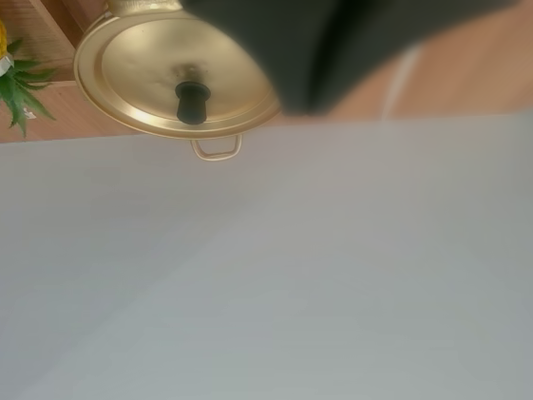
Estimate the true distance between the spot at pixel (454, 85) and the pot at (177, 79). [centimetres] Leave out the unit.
34.0
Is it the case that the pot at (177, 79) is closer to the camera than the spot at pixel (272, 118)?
yes
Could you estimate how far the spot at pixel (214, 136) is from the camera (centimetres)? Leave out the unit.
37.4
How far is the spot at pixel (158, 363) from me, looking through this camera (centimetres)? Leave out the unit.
42.3
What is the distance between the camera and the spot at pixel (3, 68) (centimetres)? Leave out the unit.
29.6
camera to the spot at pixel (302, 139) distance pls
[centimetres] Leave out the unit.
51.1
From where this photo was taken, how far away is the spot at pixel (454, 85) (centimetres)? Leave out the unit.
44.2
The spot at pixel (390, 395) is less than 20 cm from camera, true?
no
